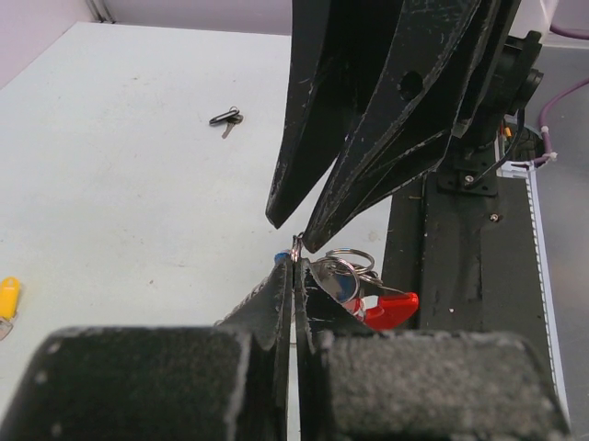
- Which is nearer in depth, the surface at (17, 83) or the surface at (28, 252)?
[a] the surface at (17, 83) [b] the surface at (28, 252)
- b
- what is distance of the surface at (488, 114) to the camera
[a] 19.6 cm [b] 41.7 cm
- b
- I need the actual distance from the surface at (109, 191) to the surface at (575, 177), not the on-screen one.
[a] 34.7 cm [b] 59.9 cm
- b
- Is the surface at (413, 268) nearer to the point the photo was taken from than the surface at (109, 191)?
[a] No [b] Yes
- b
- How far back from the lens is the surface at (575, 177)?
[a] 11.7 cm [b] 22.7 cm [c] 6.0 cm [d] 44.0 cm
- d
- Can you measure the surface at (28, 252) to the surface at (17, 83)?
[a] 39.7 cm [b] 23.0 cm
- a
